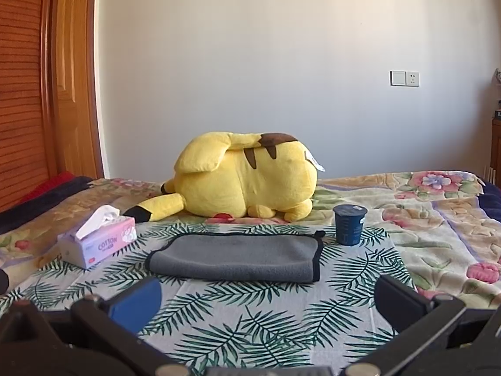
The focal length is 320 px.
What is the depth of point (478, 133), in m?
1.55
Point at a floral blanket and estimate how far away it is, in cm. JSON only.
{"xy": [458, 251], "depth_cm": 56.8}
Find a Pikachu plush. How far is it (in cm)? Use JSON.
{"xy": [225, 172], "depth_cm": 79.4}
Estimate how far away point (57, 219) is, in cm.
72.6
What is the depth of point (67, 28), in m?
1.43
